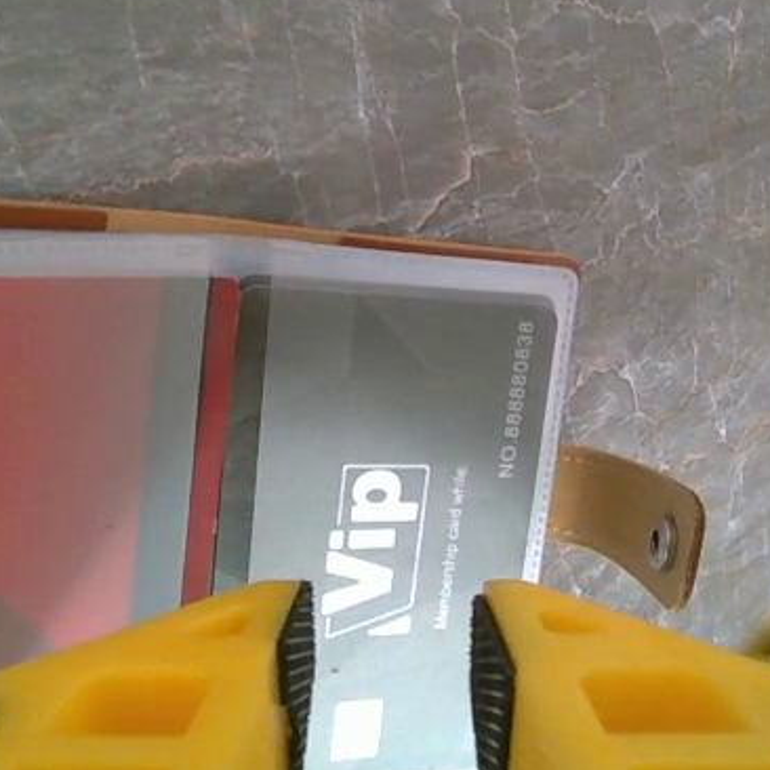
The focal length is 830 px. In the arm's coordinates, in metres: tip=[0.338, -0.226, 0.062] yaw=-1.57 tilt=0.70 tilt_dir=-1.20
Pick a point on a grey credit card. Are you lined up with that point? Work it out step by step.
Grey credit card: pixel (388, 413)
Where the gripper would land, going straight down: (239, 507)
Gap right in the picture ~ 0.024 m
Gap up in the picture ~ 0.010 m
Picture right, in the arm's axes = (cos(yaw), sin(yaw)) = (cos(-1.57), sin(-1.57)) = (0.001, -1.000)
Picture up, in the arm's axes = (-sin(yaw), cos(yaw)) = (1.000, 0.001)
Move = gap right * picture right + gap up * picture up = 0.024 * (0.001, -1.000) + 0.010 * (1.000, 0.001) = (0.010, -0.024) m
New position = tip + move = (0.338, -0.226) + (0.010, -0.024) = (0.348, -0.250) m
Length of the move = sqrt(0.010**2 + (-0.024)**2) = 0.026 m
Lined up (within 0.02 m)? 0.026 >= 0.02, so no
